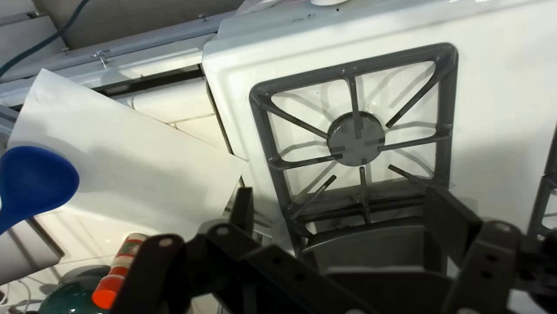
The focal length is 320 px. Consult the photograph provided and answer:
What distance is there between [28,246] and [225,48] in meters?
0.486

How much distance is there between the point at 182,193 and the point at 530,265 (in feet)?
1.355

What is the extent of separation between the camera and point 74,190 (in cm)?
39.6

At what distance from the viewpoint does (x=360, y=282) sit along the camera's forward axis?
0.089m

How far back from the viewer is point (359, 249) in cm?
54.8

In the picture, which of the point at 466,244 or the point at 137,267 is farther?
the point at 466,244

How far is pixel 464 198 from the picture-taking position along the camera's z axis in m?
0.521

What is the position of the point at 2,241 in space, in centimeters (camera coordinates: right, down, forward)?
(-46.8, 14.0, 53.7)

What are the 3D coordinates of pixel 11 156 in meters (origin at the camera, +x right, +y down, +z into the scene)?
(-0.319, -0.003, 0.379)

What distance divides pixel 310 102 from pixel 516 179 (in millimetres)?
346

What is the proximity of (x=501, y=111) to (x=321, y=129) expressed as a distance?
0.248 meters

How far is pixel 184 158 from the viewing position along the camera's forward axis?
17.70 inches

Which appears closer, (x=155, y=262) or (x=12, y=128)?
(x=155, y=262)

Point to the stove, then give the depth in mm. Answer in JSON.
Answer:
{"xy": [500, 87], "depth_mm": 422}

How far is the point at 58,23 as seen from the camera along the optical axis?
4.133 ft

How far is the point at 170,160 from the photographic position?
44.5 centimetres

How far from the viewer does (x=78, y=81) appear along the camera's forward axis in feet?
1.571

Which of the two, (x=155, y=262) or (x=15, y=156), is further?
(x=15, y=156)
